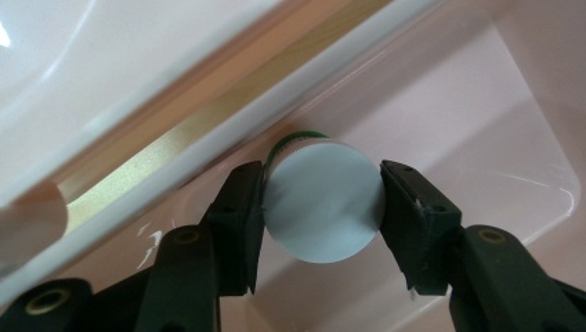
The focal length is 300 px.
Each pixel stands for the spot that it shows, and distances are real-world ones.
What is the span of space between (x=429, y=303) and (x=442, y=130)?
4.18 inches

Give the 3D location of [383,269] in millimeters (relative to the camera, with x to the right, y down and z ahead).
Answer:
(54, 62, 181)

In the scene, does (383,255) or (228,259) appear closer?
(228,259)

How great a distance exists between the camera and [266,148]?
16.3cm

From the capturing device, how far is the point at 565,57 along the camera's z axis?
5.68 inches

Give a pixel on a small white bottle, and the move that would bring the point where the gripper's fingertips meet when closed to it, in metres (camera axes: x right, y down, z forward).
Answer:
[322,206], offset (0.000, 0.005, -0.020)

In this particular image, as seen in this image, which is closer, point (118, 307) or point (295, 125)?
point (118, 307)

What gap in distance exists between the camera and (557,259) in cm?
16.5

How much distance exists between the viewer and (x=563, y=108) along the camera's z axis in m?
0.16

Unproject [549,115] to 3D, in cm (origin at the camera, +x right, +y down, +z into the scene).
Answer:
(14.4, -2.9, 16.8)

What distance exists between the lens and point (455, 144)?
0.17 metres

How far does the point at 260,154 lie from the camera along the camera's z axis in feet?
0.54

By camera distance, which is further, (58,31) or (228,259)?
(58,31)

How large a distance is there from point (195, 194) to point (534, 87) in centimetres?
19.6

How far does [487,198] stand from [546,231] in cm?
4.3

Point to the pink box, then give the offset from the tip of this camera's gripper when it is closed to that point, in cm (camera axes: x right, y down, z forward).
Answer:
(484, 118), offset (9.9, -3.5, 5.5)

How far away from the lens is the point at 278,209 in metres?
0.09

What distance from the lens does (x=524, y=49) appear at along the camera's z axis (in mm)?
158

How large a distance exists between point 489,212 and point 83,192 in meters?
0.23
